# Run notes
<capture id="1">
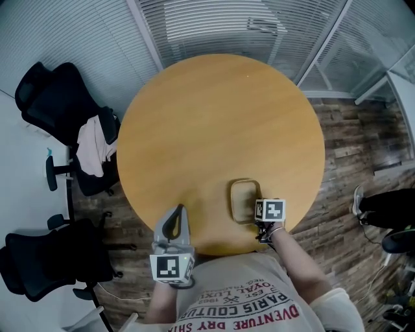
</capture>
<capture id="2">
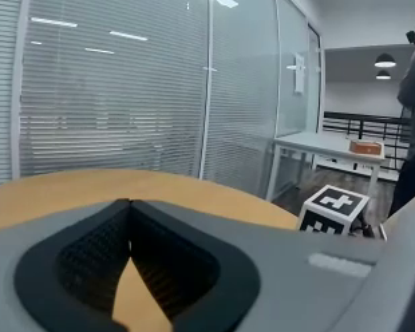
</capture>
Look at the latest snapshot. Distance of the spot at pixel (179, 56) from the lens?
I'd say 106.5 cm.

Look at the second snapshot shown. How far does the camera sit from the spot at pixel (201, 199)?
The camera is 74.6 cm from the spot at pixel (201, 199).

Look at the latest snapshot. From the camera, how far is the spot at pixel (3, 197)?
The spot at pixel (3, 197) sits about 41.7 cm away.

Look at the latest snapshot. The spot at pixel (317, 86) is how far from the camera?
Roughly 349.8 cm from the viewpoint.

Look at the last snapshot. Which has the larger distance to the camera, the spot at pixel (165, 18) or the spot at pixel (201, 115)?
The spot at pixel (201, 115) is deeper.

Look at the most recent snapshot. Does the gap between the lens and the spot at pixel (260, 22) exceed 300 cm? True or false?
false

